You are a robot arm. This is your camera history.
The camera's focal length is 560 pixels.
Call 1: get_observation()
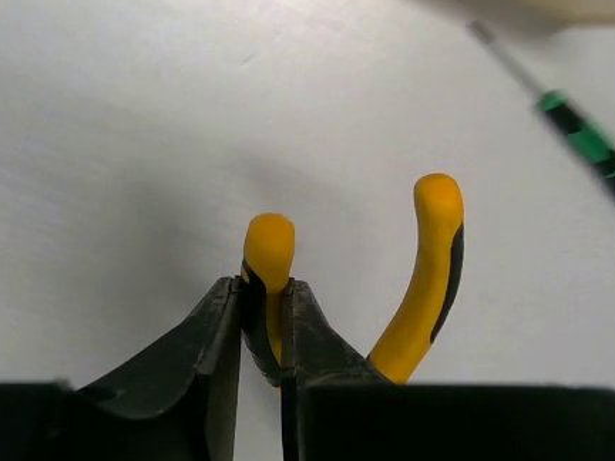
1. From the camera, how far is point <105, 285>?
24.1 cm
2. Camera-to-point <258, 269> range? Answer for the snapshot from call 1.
13.7 cm
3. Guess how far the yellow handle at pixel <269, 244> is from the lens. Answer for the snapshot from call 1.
13.6 cm
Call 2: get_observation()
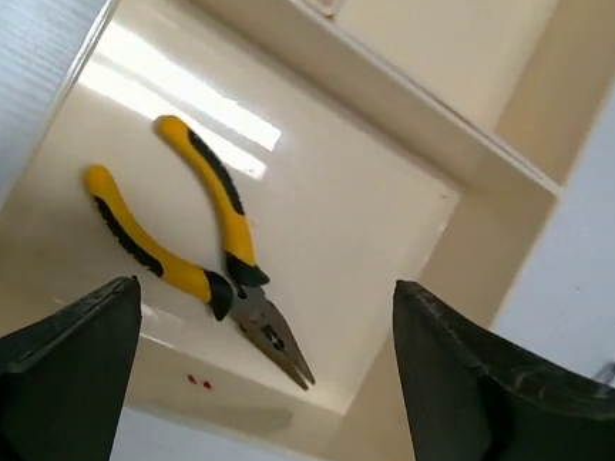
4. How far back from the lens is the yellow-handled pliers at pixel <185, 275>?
26.6 cm
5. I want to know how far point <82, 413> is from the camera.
10.9 cm
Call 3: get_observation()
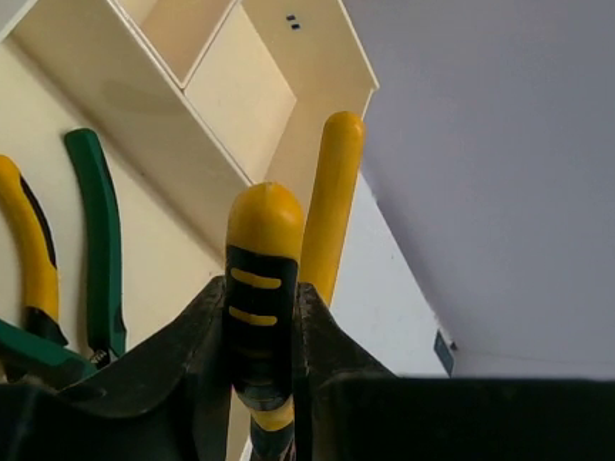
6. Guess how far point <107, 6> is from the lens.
22.1 cm
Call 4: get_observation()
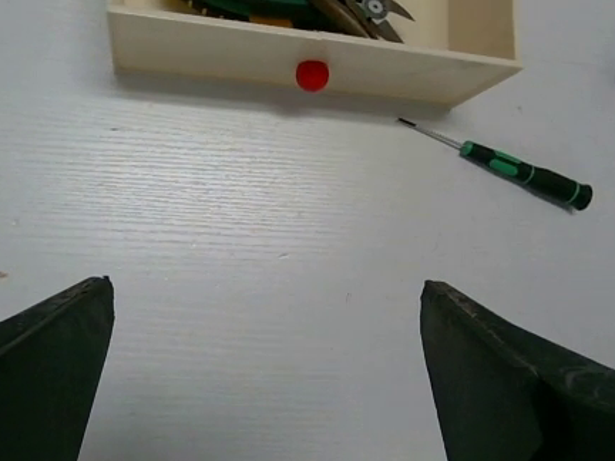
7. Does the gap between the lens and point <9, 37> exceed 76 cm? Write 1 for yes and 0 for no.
0
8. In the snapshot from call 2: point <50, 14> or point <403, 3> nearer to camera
Point <50, 14>
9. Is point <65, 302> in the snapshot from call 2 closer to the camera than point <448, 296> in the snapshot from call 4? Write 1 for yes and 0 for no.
0
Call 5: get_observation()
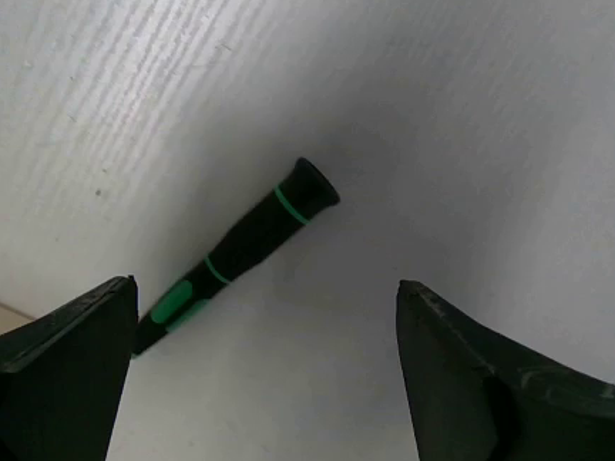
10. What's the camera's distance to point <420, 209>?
20.4 cm
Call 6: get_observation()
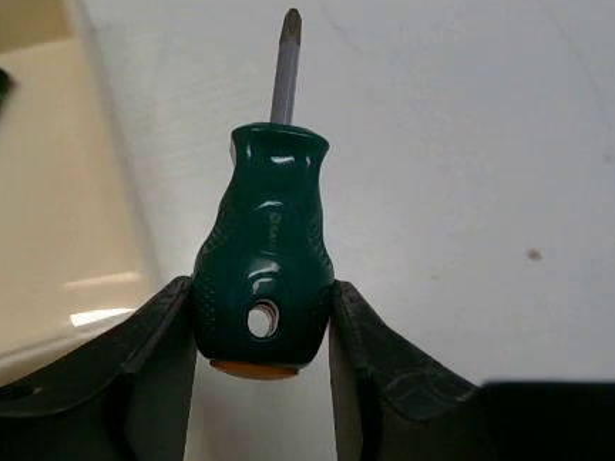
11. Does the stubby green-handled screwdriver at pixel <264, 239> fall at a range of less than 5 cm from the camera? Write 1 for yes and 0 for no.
0
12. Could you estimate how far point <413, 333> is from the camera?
27.9 cm
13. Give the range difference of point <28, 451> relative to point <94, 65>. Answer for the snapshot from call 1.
-17.8 cm
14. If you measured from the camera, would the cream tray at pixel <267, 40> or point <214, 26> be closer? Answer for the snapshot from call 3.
Point <214, 26>
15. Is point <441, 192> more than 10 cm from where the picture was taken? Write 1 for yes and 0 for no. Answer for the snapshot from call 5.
1
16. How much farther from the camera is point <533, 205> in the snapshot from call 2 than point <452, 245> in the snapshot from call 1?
14.0 cm
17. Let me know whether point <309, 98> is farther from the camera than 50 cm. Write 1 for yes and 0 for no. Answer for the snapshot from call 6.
0
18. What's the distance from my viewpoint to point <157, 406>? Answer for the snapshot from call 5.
22.4 cm
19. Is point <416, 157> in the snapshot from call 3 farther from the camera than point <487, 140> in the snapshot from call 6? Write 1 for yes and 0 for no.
1
